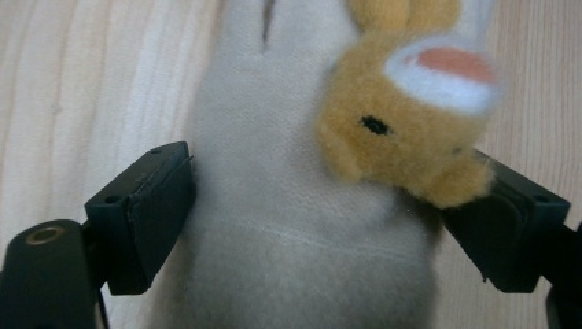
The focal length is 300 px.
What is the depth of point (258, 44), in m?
0.084
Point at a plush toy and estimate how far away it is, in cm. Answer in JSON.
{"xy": [415, 87], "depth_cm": 5.6}
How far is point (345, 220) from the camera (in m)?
0.066
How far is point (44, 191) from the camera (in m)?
0.106
